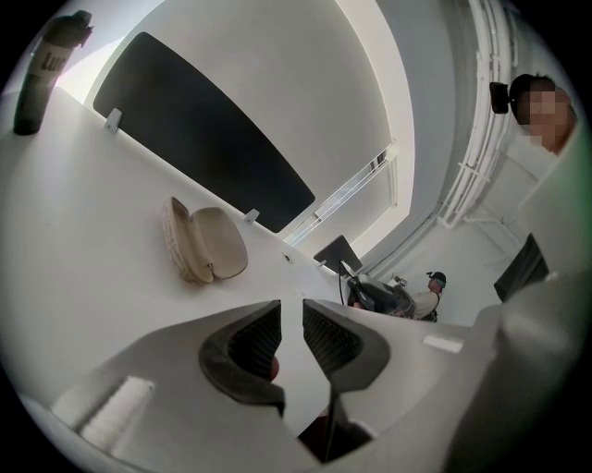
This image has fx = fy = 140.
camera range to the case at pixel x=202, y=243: 23.0 cm.
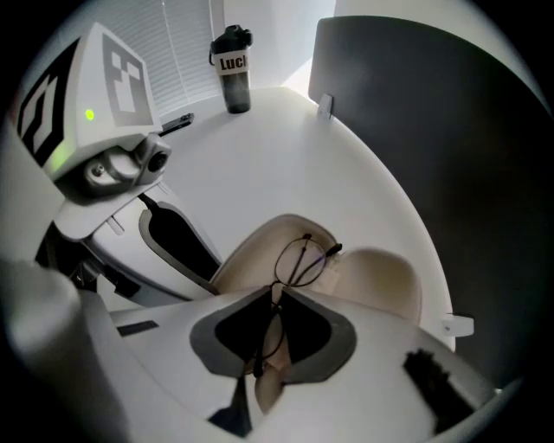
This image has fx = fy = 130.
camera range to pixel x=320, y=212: 16.4 cm.
